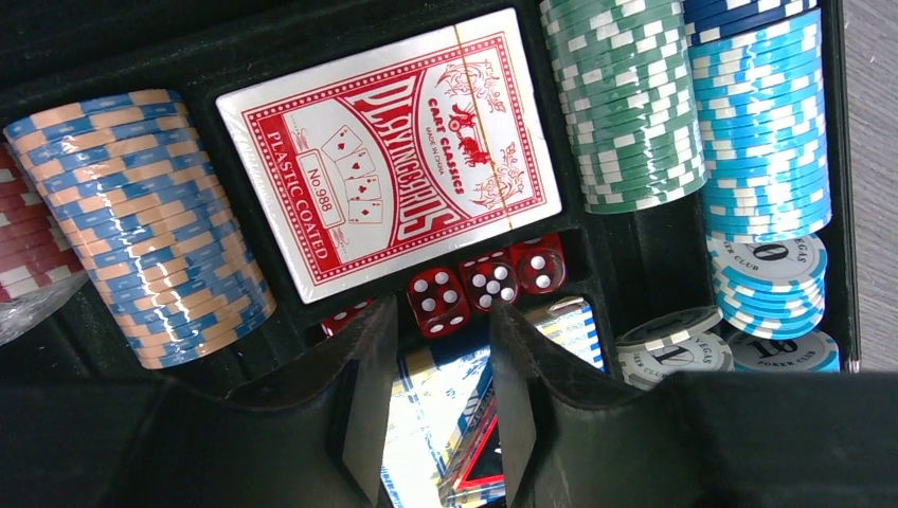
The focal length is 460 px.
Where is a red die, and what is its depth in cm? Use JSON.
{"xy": [434, 291], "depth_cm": 15.3}
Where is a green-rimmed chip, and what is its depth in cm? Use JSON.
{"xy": [581, 148], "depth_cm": 14.3}
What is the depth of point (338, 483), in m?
0.07
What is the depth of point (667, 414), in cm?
3.7
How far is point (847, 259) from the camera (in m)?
0.17
